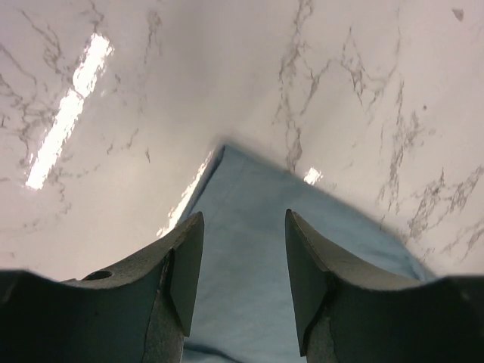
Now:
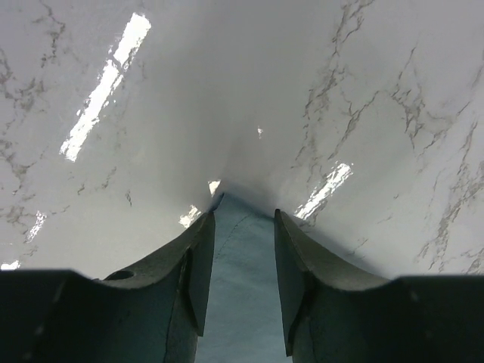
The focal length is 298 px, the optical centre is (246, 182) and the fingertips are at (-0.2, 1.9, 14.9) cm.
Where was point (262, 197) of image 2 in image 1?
[254, 149]
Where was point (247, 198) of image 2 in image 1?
[242, 150]
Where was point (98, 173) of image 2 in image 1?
[123, 134]
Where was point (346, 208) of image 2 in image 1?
[317, 156]
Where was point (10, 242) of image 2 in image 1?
[48, 201]
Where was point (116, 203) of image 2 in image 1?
[137, 159]
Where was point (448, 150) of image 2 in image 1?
[386, 104]
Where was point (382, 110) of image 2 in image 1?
[334, 74]
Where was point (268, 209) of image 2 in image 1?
[259, 159]
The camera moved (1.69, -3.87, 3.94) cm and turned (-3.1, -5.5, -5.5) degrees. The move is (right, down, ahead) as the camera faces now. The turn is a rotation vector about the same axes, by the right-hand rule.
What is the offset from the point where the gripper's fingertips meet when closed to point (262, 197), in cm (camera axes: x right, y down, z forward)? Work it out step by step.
In image 1: (254, 149)
Lens distortion: small
With the camera's turn undone = (254, 149) rotated by (3.1, 5.5, 5.5) degrees = (287, 135)
Disparity in y = 135 - 197 = -62 px
Pixels from centre = 135 - 182 = -47 px
Depth = (focal length * move down - pixels from centre * move ahead) / disparity = (298 * (-3.87) - (-47) * 3.94) / (-62) = (-1153.26 - (-185.18)) / (-62) = -968.08 / (-62) = 15.6 cm
Right of the camera = (x - centre x) * depth / focal length = (262 - 246) * 15.6 / 298 = 0.8 cm
Down from the camera = (y - centre y) * depth / focal length = (197 - 182) * 15.6 / 298 = 0.8 cm
Offset = (right, down, depth) - fingertips = (0.8, 0.8, 15.6) - (-0.2, 1.9, 14.9) = (1.0, -1.1, 0.7) cm
Between the fingers? maybe
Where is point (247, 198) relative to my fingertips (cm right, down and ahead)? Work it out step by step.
In image 1: (242, 150)
Lens distortion: small
With the camera's turn undone = (242, 150) rotated by (3.1, 5.5, 5.5) degrees = (275, 135)
Disparity in y = 135 - 198 = -63 px
Pixels from centre = 135 - 182 = -47 px
Depth = (focal length * move down - pixels from centre * move ahead) / disparity = (298 * (-3.87) - (-47) * 3.94) / (-63) = (-1153.26 - (-185.18)) / (-63) = -968.08 / (-63) = 15.4 cm
Right of the camera = (x - centre x) * depth / focal length = (247 - 246) * 15.4 / 298 = 0.1 cm
Down from the camera = (y - centre y) * depth / focal length = (198 - 182) * 15.4 / 298 = 0.8 cm
Offset = (right, down, depth) - fingertips = (0.1, 0.8, 15.4) - (-0.2, 1.9, 14.9) = (0.3, -1.1, 0.5) cm
Between the fingers? maybe
